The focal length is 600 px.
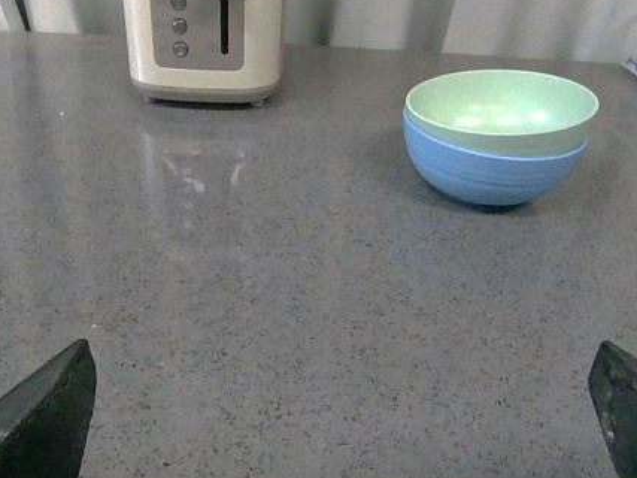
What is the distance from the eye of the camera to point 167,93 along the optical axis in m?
0.564

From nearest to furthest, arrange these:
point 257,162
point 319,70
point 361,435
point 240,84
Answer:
point 361,435 → point 257,162 → point 240,84 → point 319,70

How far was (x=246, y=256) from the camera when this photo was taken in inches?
14.97

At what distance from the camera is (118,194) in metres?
0.437

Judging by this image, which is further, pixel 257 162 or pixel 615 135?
pixel 615 135

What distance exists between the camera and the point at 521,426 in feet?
0.910

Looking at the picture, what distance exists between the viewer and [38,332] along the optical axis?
30.6cm

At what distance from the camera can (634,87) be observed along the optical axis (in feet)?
2.424

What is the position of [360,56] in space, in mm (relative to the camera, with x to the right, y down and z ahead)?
(55, -242, 793)

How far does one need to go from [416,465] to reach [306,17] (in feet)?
2.229

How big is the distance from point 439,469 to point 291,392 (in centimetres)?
7.5

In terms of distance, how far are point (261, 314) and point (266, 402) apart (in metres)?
0.064

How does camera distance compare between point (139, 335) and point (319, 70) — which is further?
point (319, 70)

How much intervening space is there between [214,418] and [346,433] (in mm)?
60

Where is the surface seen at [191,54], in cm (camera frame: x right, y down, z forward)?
(-11.7, -17.0, 54.2)

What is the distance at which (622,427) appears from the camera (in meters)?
0.095

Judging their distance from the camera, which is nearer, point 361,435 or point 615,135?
point 361,435

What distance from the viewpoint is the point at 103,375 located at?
284 mm

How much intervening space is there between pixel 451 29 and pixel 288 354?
621 millimetres

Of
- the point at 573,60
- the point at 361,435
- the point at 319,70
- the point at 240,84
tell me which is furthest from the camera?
the point at 573,60

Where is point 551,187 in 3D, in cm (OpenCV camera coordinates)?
(15.9, -3.5, 41.7)

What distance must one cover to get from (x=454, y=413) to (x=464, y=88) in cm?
29.2

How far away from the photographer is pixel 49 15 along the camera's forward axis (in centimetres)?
78.0
